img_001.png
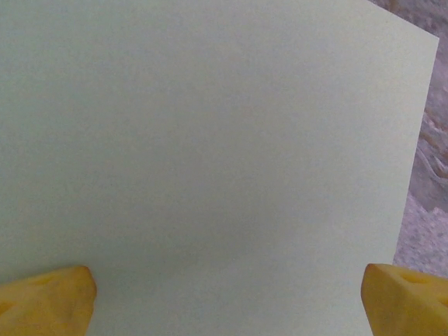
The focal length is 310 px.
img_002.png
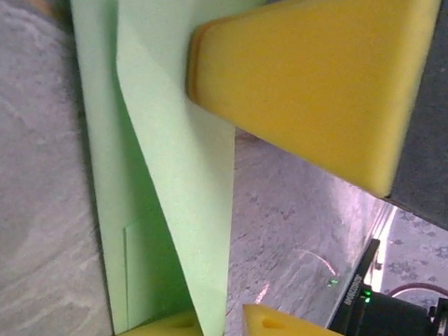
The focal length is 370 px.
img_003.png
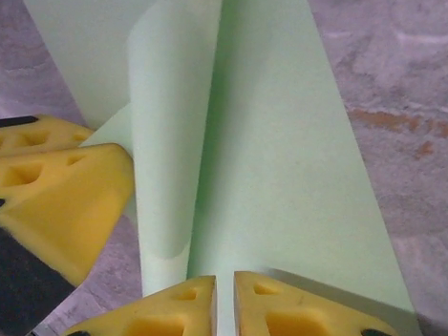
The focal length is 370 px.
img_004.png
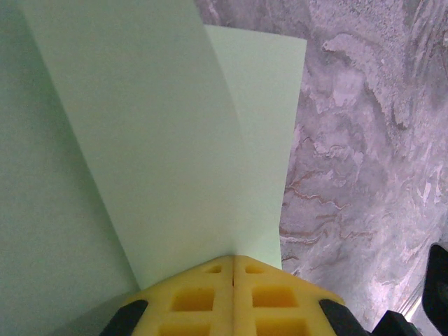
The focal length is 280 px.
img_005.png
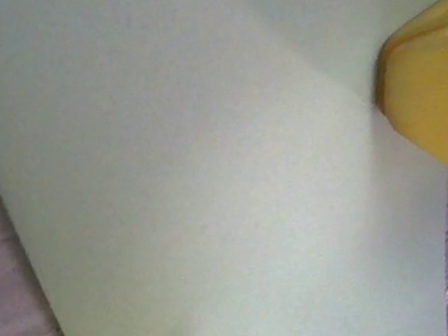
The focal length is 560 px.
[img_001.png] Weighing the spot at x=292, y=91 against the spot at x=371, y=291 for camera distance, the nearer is the spot at x=371, y=291.
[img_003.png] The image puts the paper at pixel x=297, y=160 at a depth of 3 inches.
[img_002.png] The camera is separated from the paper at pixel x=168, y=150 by 3 inches.
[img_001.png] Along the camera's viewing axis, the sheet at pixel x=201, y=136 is 4 inches out.
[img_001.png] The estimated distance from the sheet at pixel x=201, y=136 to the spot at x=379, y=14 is 4 inches.
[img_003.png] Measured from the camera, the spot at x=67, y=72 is 5 inches away.
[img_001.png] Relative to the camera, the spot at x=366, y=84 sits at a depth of 5 inches.
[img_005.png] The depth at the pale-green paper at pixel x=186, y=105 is 3 inches.
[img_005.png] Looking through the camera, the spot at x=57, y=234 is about 3 inches away.
